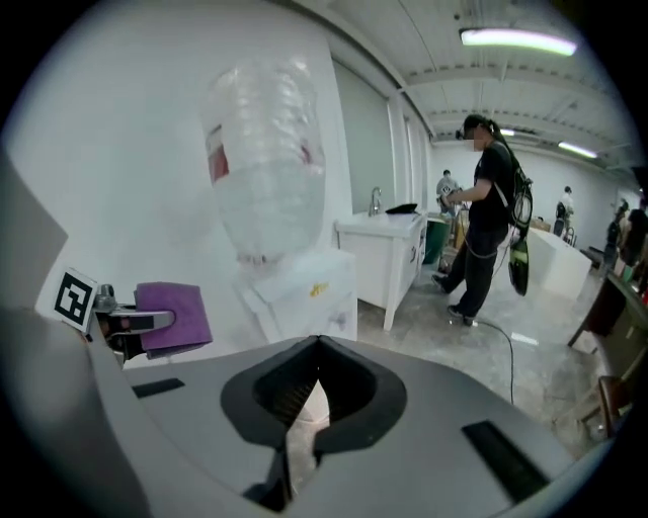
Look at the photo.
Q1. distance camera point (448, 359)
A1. Estimated at 74.9 cm.

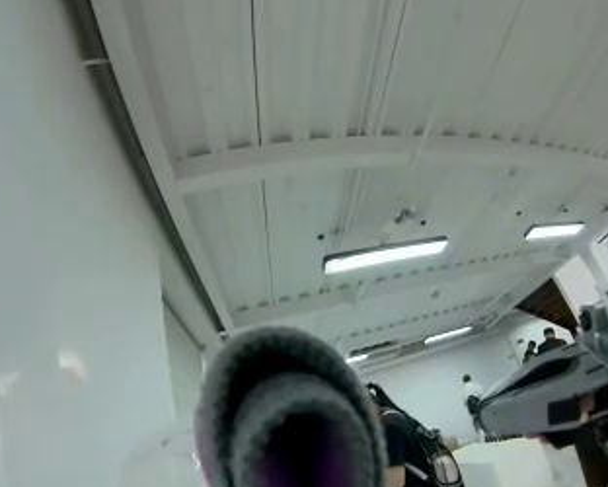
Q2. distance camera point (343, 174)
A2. Estimated at 208.3 cm.

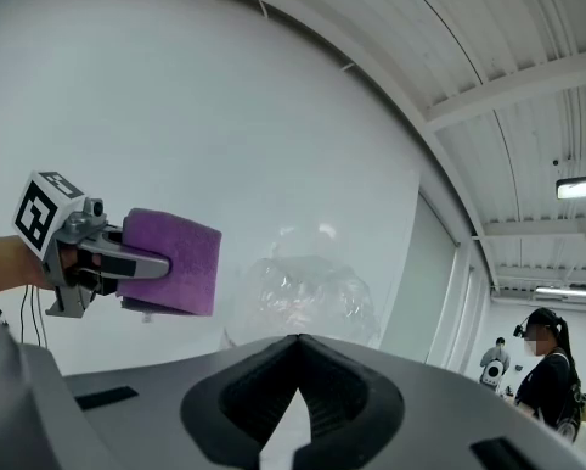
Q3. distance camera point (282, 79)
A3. Estimated at 79.8 cm.

